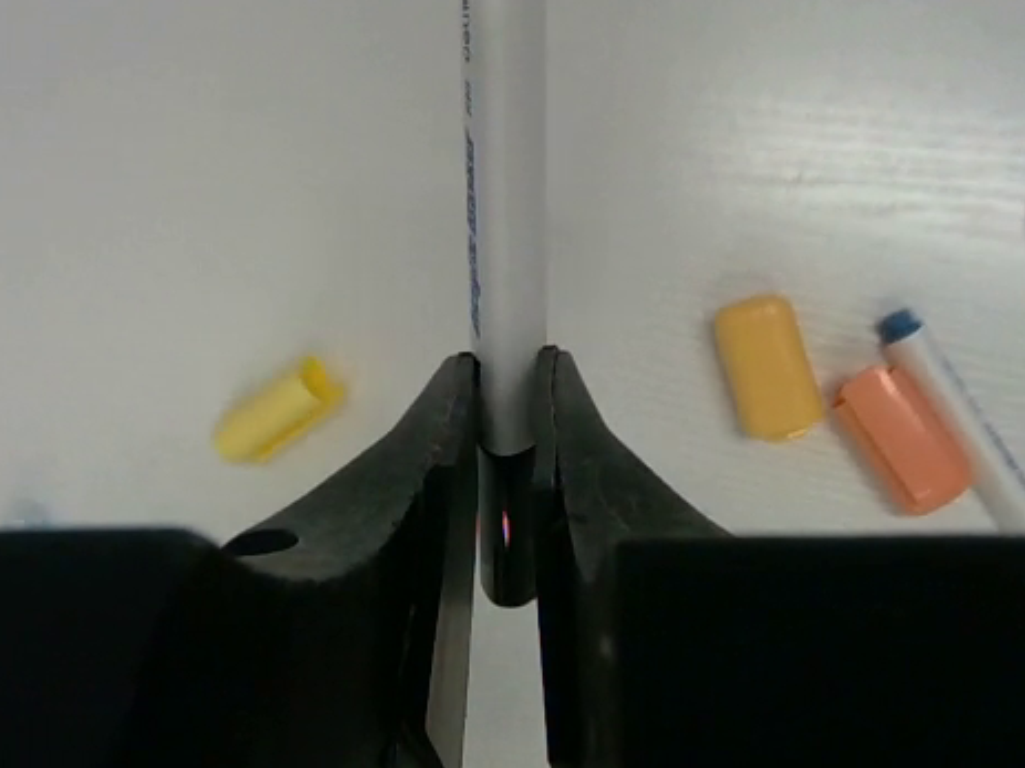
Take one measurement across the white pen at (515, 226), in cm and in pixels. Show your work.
Real size ≈ 1.2 cm
Endpoints: (468, 226), (545, 226)
Size in the image = 545 - 468 = 77 px
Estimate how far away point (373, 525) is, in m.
0.078
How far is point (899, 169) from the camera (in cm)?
26.7
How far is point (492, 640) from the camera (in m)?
0.277
